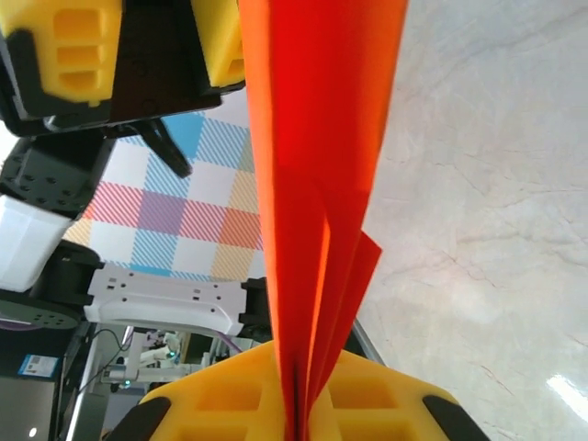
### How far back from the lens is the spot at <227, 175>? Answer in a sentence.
It's roughly 0.756 meters from the lens.

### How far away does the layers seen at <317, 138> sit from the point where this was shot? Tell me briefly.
Roughly 0.049 meters from the viewpoint.

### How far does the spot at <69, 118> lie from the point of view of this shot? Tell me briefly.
About 0.117 meters from the camera.

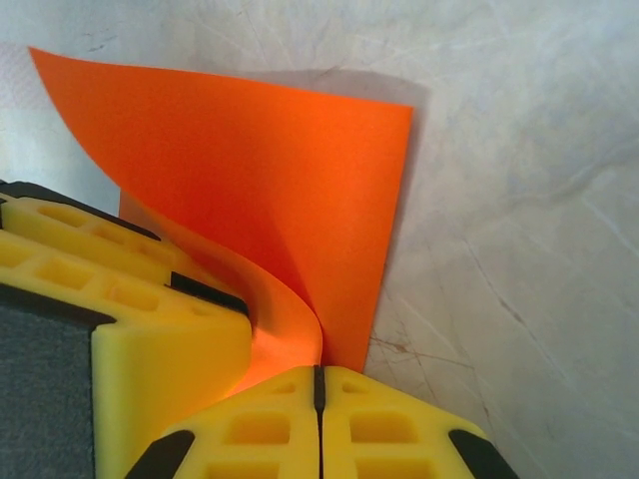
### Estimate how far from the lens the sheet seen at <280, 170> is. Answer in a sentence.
The depth is 0.084 meters.

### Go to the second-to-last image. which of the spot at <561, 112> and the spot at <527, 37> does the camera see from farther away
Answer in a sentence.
The farther one is the spot at <527, 37>.

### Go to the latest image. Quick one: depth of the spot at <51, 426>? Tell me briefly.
Looks like 0.062 meters.

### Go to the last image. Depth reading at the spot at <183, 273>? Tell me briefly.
Approximately 0.099 meters.

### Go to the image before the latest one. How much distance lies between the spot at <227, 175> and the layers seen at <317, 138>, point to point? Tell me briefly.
0.725 meters or so.

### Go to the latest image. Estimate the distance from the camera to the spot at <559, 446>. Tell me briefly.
Depth: 0.067 meters.

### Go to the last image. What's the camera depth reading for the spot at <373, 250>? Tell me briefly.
Around 0.079 meters.

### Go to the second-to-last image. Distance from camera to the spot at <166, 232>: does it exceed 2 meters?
No

